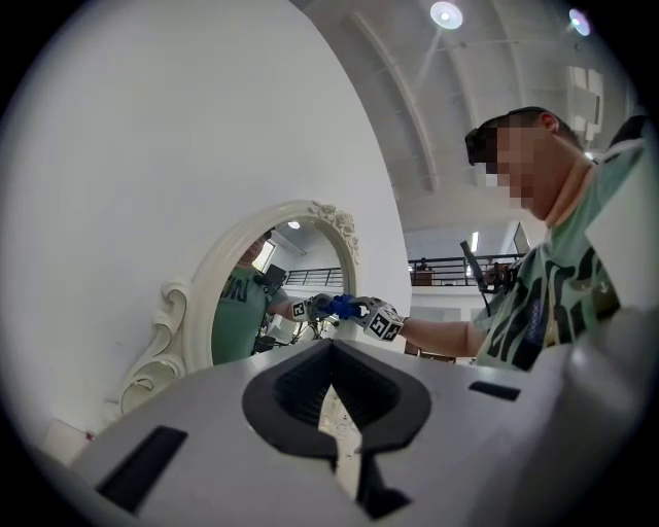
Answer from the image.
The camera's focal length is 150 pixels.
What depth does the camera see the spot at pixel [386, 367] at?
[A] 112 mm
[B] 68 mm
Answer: B
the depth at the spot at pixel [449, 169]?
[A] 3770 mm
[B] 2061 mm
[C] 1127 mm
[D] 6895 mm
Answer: A
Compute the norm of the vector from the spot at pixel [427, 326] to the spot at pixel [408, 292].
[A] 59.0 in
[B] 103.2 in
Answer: A
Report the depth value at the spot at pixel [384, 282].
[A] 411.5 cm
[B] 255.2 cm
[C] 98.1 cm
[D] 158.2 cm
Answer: C
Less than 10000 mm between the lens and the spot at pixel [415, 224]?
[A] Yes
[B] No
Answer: A
